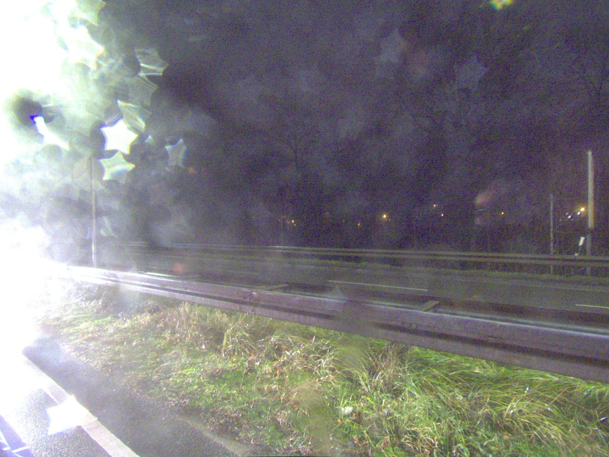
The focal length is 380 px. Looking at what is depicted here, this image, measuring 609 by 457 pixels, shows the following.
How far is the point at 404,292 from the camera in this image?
893cm

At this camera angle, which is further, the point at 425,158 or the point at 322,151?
the point at 322,151

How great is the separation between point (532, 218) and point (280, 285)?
1086 centimetres

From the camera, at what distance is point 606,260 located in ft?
35.9

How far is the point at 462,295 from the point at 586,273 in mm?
6884

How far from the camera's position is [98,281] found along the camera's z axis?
23.5 feet

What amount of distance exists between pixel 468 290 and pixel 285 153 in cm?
4112

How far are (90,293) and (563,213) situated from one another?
15.7 metres

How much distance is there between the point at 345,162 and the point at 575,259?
91.8ft

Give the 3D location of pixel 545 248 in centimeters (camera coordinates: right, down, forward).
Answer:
(802, 66, 1297)

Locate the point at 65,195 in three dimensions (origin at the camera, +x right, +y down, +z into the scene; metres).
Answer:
(-31.84, -4.27, 49.40)

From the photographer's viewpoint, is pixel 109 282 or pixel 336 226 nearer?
pixel 109 282

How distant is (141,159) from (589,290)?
7376 centimetres

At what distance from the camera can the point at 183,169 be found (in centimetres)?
4843

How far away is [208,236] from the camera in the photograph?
29.7 meters

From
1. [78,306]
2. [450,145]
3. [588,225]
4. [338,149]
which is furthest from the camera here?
[338,149]

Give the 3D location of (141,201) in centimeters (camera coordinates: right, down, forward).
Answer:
(-1525, -246, 3482)

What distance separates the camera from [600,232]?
45.9 ft

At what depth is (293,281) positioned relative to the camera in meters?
11.1

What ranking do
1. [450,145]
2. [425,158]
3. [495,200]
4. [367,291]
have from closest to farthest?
1. [367,291]
2. [495,200]
3. [425,158]
4. [450,145]

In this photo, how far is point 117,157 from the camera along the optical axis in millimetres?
69920

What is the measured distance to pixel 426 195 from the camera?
91.9 ft

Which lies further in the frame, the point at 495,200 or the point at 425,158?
the point at 425,158
